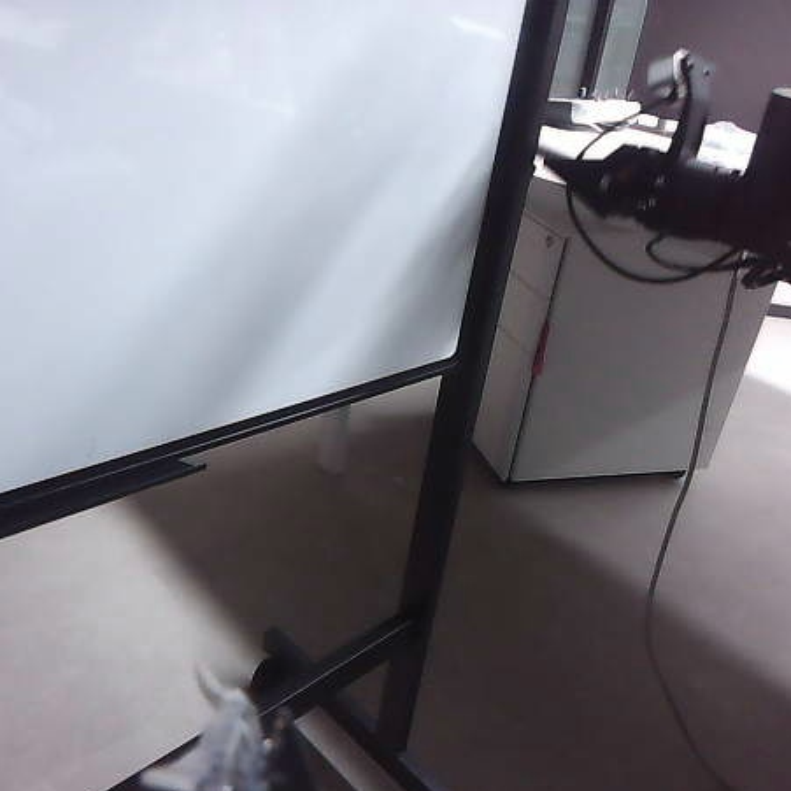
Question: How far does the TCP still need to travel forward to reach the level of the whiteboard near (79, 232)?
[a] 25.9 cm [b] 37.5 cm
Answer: [b]

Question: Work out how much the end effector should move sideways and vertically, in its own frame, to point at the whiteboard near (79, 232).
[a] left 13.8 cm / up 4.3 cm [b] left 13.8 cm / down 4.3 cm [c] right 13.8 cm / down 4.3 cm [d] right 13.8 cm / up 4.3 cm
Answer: [b]

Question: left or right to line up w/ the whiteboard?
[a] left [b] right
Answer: [a]

